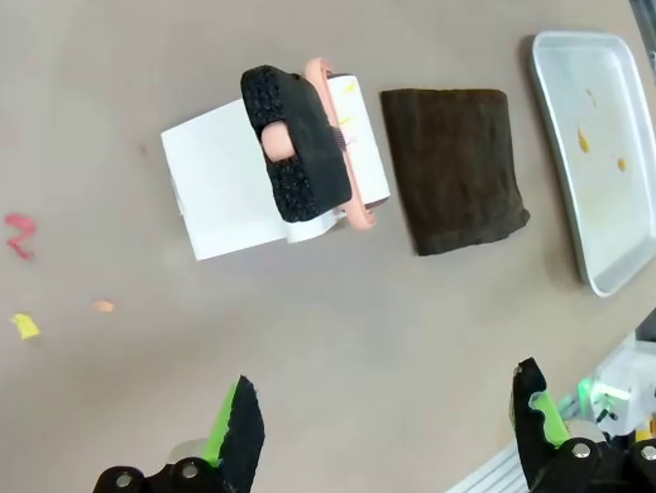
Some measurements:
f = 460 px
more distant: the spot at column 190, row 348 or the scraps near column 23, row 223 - The spot at column 190, row 348.
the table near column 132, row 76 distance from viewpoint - 32.2 cm.
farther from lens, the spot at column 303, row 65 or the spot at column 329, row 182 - The spot at column 303, row 65.
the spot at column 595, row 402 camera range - 76.8 cm.
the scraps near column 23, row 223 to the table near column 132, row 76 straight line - 14.0 cm.
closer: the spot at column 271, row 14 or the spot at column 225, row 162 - The spot at column 225, row 162.
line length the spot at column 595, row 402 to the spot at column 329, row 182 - 81.8 cm.
